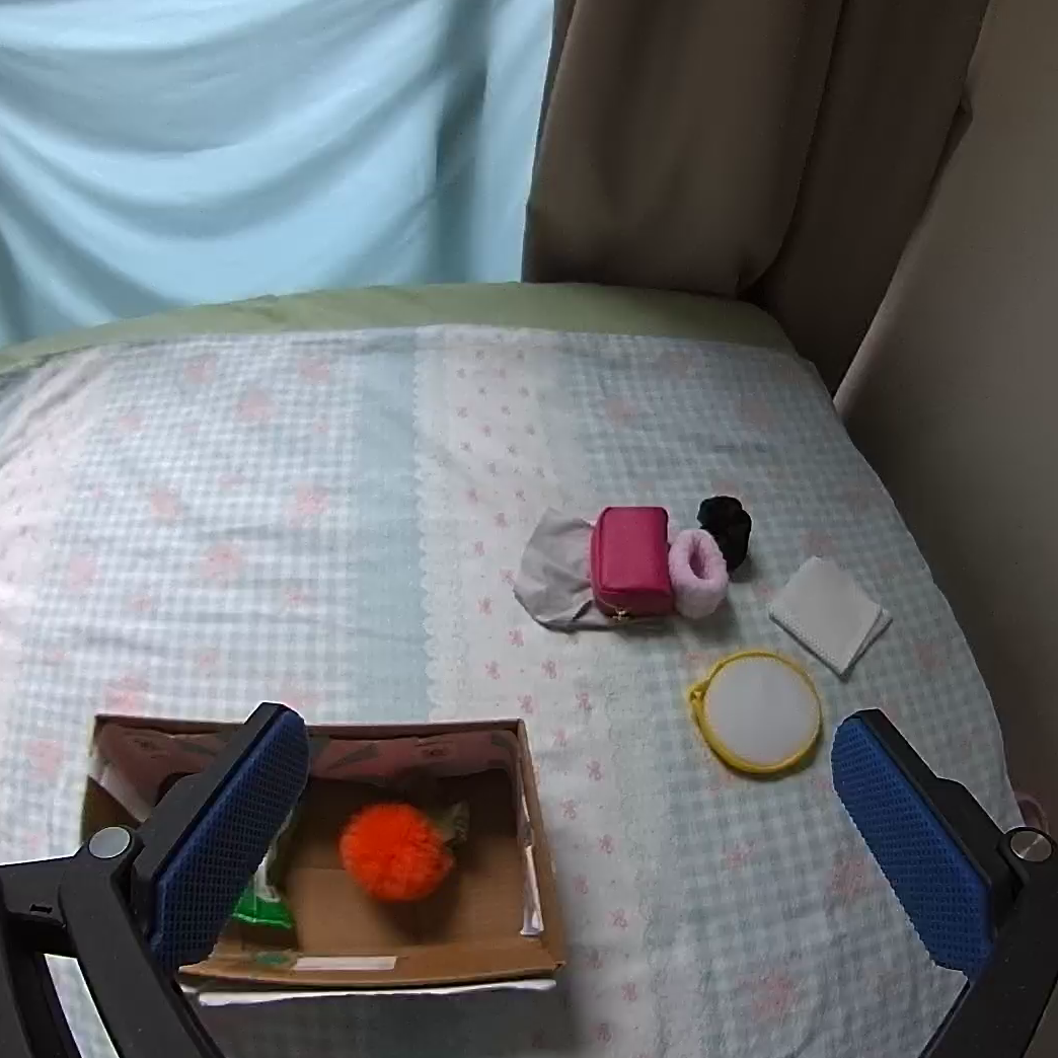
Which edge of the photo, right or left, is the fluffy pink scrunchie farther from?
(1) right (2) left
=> (2) left
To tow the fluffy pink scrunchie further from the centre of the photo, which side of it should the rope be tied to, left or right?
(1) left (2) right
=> (2) right
